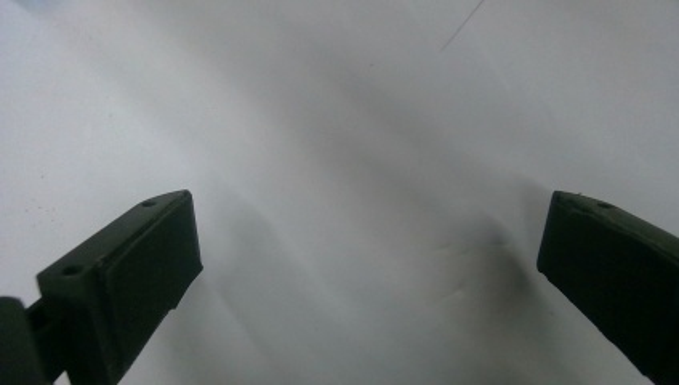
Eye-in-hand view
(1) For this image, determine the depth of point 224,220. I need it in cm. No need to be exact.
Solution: 11 cm
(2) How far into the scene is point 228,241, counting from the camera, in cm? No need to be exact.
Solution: 11 cm
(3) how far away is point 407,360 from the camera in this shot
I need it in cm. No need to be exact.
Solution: 10 cm
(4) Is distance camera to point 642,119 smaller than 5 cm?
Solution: No
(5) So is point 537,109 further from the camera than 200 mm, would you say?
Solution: No
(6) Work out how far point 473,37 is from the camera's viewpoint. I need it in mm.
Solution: 125 mm
